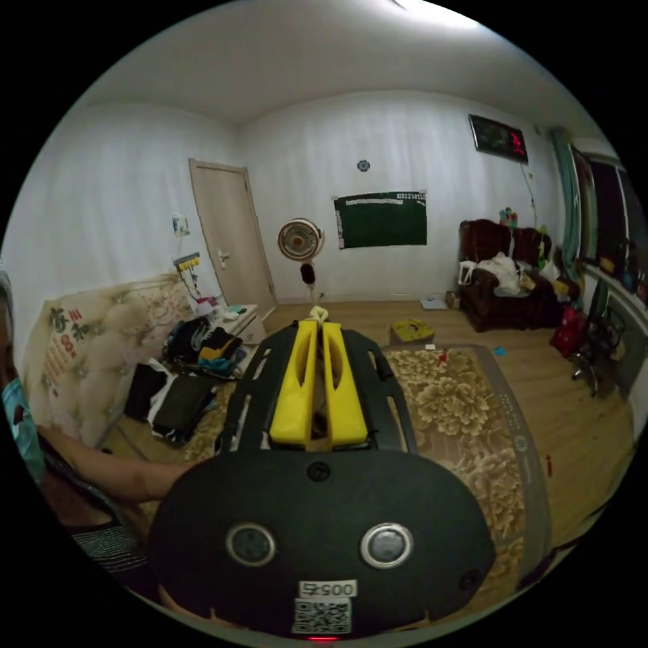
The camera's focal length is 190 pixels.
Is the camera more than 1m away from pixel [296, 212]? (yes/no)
Yes
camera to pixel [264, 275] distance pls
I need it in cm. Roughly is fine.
Around 343cm.
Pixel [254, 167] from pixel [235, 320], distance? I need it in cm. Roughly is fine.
About 270cm.
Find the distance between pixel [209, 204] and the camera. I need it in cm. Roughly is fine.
It's about 200cm away.
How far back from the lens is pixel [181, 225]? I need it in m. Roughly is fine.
It's 1.70m away.
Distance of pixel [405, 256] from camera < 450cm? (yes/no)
Yes
